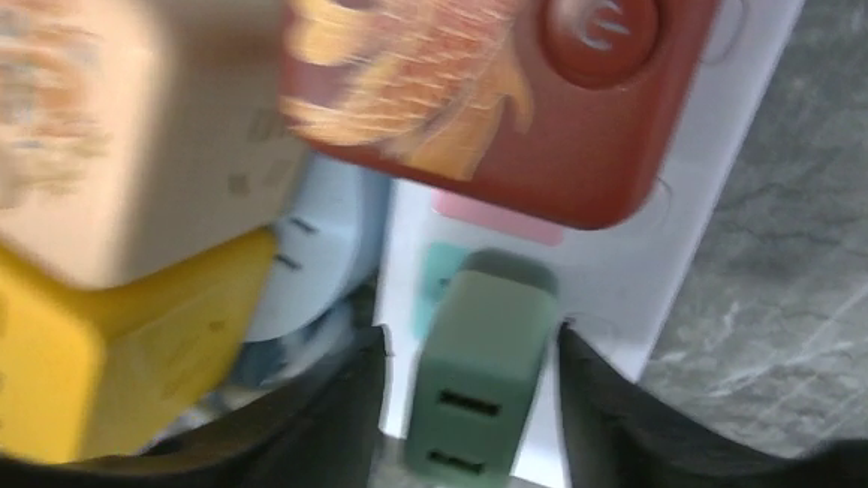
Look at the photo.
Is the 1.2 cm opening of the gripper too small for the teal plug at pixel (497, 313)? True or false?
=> True.
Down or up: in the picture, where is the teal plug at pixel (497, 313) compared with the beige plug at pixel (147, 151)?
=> down
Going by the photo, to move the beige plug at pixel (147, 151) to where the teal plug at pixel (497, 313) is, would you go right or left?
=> right
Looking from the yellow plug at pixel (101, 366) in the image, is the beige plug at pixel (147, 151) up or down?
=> up
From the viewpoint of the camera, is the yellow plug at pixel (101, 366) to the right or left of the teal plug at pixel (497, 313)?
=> left
